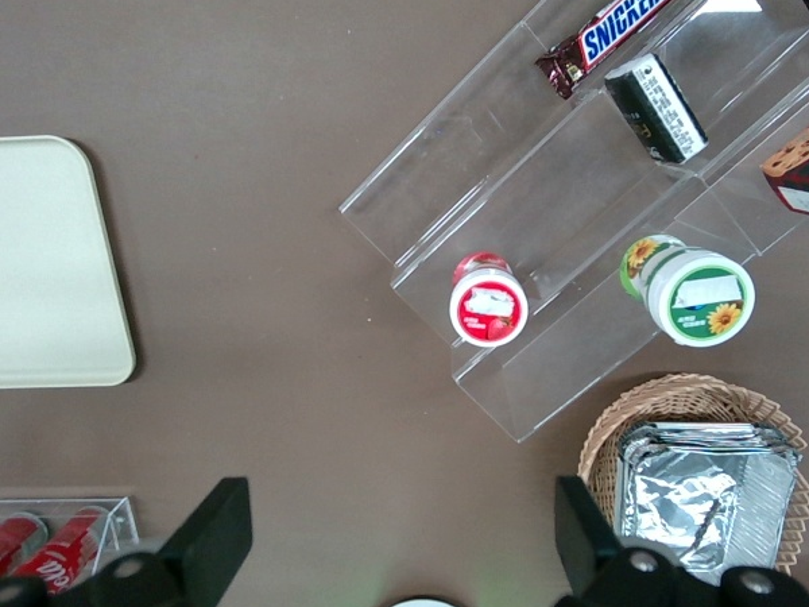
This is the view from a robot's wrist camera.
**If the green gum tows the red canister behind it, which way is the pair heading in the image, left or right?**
right

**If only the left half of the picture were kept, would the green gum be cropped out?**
yes

